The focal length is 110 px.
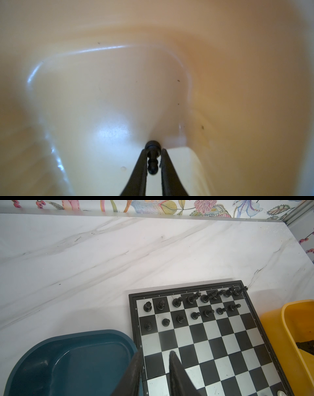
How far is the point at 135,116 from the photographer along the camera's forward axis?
9.4 cm

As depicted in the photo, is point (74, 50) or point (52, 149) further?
point (52, 149)

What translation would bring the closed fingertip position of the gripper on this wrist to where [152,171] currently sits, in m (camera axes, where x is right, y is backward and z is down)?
(0.001, 0.011, 0.005)

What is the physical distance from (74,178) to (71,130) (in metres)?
0.055

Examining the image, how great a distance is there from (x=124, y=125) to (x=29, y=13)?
10.4 centimetres

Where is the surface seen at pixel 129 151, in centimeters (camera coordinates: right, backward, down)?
(-2.2, -10.4, 5.2)

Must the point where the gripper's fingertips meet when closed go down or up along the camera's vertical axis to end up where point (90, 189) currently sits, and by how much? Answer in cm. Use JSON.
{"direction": "down", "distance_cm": 4.8}

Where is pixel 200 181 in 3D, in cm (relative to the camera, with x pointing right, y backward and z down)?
(4.5, -10.4, 7.8)

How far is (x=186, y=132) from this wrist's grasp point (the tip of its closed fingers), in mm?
35

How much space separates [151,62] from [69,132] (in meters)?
0.095

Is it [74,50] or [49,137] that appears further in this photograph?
[49,137]

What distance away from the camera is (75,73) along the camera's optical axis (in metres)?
0.086

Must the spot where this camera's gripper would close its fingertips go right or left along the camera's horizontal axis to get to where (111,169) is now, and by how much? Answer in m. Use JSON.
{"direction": "left", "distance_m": 0.040}

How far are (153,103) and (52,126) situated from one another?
9.4cm

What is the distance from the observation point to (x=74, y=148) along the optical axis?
10.5 centimetres

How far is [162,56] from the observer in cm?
8.1

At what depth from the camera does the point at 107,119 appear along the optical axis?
0.096 metres

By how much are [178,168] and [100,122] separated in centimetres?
8.5

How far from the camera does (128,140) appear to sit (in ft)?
0.331

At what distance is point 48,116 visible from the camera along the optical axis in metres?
0.096

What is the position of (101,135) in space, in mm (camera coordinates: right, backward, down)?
(-46, -100, 37)

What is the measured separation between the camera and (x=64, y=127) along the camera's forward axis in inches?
3.90

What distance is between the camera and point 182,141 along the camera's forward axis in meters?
0.099

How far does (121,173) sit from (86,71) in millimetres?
97
